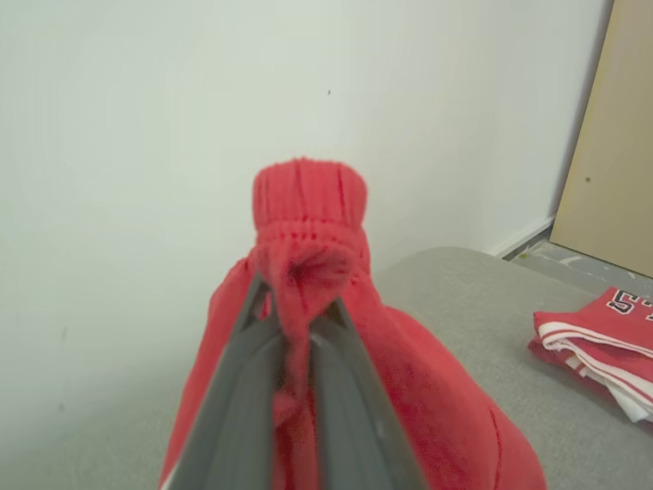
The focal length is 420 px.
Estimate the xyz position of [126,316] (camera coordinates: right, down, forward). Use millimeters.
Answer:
(-241, 86, 475)

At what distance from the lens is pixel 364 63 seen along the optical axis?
61.4cm

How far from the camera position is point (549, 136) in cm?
112.3

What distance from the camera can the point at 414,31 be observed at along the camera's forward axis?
0.664 meters

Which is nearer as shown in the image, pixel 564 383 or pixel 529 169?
pixel 564 383

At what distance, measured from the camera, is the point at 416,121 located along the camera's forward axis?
2.420 feet

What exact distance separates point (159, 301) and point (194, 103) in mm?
244

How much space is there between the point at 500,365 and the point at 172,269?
1.224 ft

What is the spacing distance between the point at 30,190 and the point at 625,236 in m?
1.329

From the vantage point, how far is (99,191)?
41.1 centimetres

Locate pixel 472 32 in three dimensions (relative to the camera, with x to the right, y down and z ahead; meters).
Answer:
(0.255, -0.376, 0.763)

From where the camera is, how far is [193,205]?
49.4cm

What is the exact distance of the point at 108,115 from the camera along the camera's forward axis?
0.396 meters

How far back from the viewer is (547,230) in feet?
4.302

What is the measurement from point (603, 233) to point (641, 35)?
0.490 metres

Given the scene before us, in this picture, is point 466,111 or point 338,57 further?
point 466,111

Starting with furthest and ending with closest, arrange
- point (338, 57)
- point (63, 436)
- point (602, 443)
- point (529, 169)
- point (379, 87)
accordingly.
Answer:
point (529, 169), point (379, 87), point (338, 57), point (63, 436), point (602, 443)

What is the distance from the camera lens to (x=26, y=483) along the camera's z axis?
267 mm

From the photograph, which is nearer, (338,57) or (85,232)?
(85,232)

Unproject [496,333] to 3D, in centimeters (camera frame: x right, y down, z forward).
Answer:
(16.8, 8.8, 43.1)

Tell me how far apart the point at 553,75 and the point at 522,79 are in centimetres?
15.6

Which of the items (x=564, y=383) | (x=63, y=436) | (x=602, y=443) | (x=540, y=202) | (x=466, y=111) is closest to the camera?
(x=602, y=443)

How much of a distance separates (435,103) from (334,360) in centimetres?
75.7
